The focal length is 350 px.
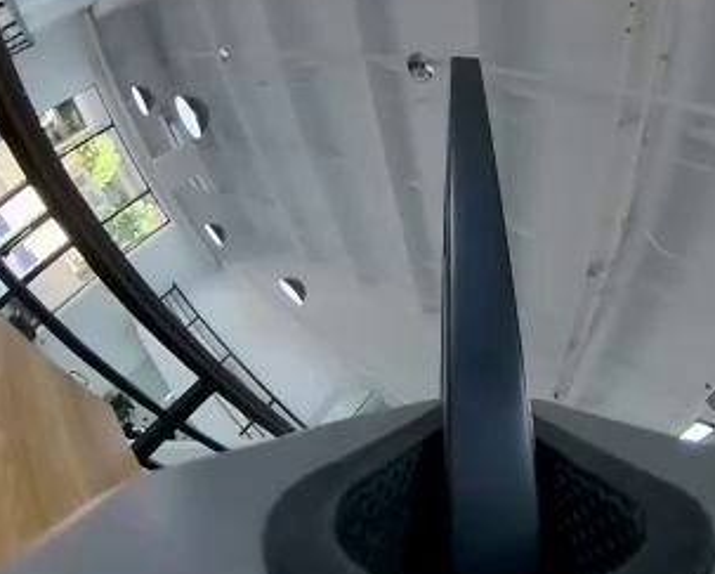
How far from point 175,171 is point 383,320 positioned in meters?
4.599

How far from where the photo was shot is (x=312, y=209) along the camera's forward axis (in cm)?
586.4

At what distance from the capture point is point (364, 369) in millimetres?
6337

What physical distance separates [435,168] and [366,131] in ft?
3.176

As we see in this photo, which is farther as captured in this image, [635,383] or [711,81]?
[635,383]

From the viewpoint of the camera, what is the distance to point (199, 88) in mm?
5743

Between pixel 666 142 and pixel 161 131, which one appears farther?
pixel 161 131

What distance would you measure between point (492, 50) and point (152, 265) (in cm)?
745.8

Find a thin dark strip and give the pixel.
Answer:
(475,334)

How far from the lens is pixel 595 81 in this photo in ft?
5.734

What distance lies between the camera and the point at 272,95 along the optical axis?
463.2 cm

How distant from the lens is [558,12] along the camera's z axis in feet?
5.340

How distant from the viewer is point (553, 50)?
1.832 m

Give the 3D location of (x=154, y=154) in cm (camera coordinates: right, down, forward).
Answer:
(-377.2, -218.9, 617.8)

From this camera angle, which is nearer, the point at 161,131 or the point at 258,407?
the point at 258,407

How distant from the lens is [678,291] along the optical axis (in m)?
2.255

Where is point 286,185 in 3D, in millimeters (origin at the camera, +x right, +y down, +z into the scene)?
(-1203, -1621, 5881)

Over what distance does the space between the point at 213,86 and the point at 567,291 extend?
20.104 feet
